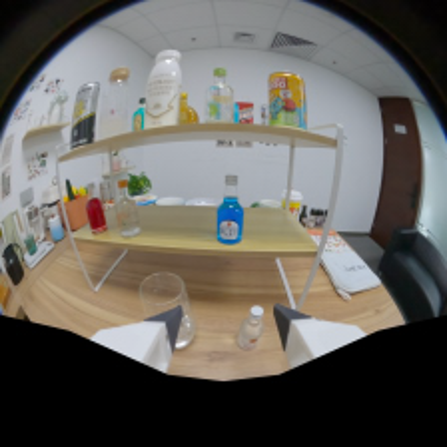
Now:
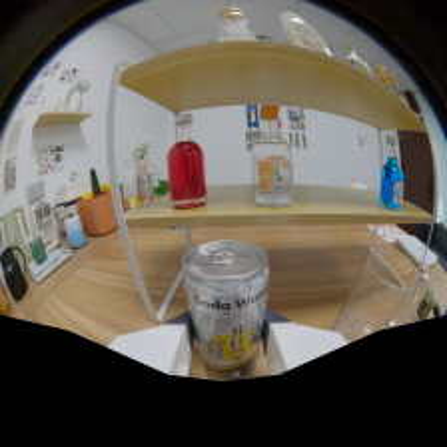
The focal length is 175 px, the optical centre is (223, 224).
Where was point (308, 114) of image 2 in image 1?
hidden
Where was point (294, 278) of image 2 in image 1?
[183, 275]
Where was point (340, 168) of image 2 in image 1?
[310, 167]
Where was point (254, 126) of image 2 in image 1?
hidden
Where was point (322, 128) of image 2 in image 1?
hidden
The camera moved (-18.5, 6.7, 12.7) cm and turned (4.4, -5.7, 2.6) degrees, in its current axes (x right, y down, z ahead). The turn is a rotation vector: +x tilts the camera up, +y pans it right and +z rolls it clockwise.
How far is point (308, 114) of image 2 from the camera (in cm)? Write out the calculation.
Same point in image 1: hidden, so can't triangulate
Estimated depth ≈ 153.6 cm
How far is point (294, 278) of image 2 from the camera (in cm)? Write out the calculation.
Same point in image 1: (183, 275)
Lens distortion: too large to triangulate
Estimated depth ≈ 29.3 cm
